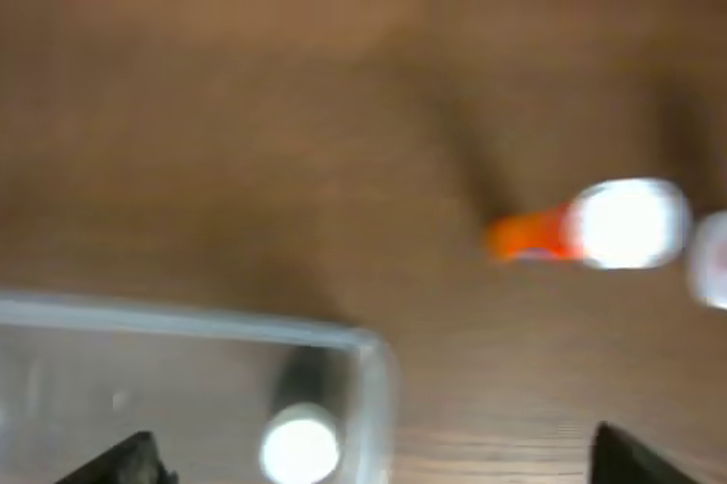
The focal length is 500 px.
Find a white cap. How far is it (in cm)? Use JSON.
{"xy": [300, 443], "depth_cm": 21.4}
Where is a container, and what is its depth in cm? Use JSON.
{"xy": [17, 379], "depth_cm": 32.1}
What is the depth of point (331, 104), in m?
0.321
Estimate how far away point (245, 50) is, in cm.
31.8
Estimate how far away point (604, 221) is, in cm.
19.2
